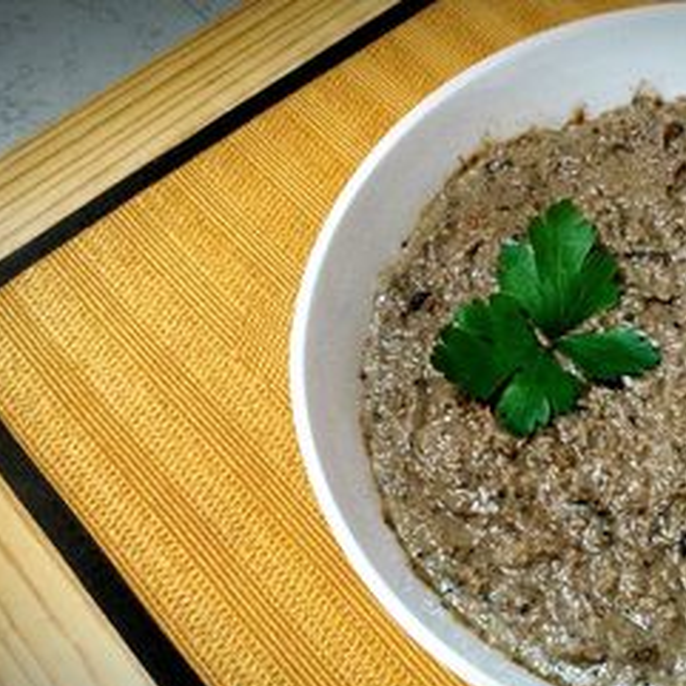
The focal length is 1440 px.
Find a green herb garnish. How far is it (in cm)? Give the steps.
Position in the image: (542, 325)
Edge pixels: (496, 414), (596, 231)
Size in the image = sqrt((596 - 496)**2 + (414 - 231)**2) = 209 px
True size ~ 4.9 cm
Distance = focal length * true size / size in the image = 1440 * 4.9 / 209 = 33.8 cm
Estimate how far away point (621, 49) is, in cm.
37.6
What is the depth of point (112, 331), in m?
0.386
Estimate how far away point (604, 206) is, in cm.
36.6
